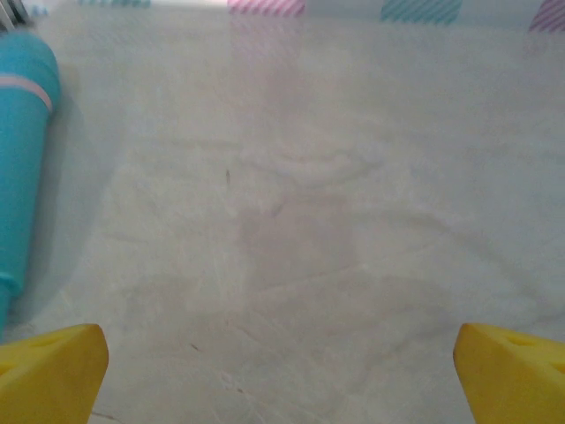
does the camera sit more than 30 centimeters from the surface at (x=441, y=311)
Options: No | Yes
No
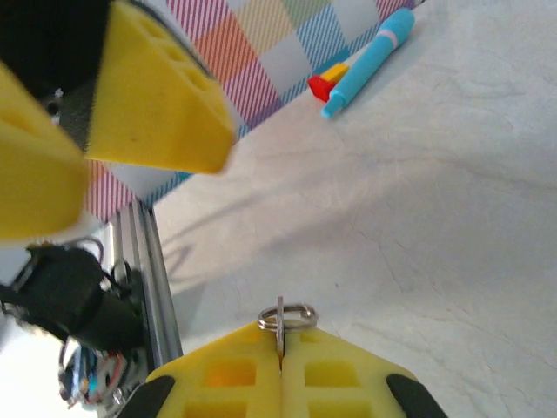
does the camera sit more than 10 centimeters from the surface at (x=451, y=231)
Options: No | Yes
Yes
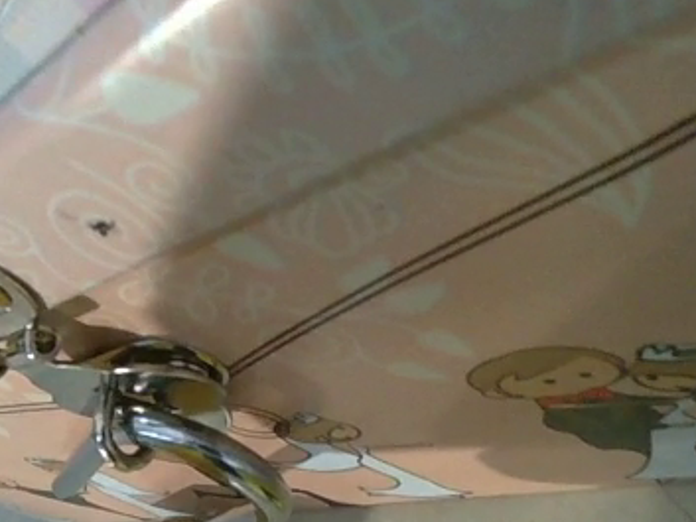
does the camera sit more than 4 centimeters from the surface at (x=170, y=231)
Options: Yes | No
Yes
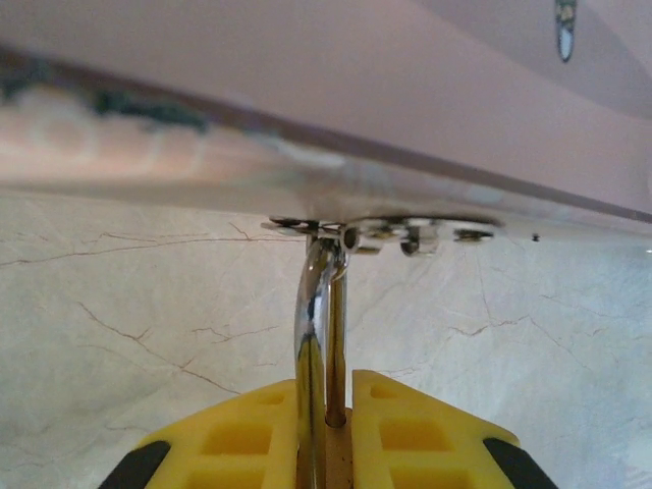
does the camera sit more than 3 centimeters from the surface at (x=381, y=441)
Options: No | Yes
Yes
